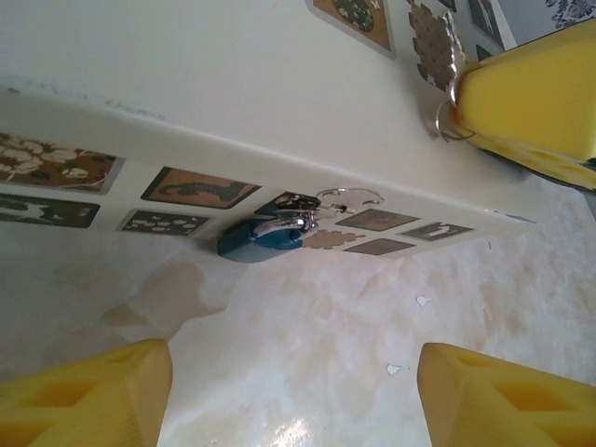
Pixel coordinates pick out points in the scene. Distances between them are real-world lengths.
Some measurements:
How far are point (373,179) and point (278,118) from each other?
3.1 cm

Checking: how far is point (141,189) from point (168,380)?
4.9 cm

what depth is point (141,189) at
9.5 cm

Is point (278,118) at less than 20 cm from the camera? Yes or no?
Yes

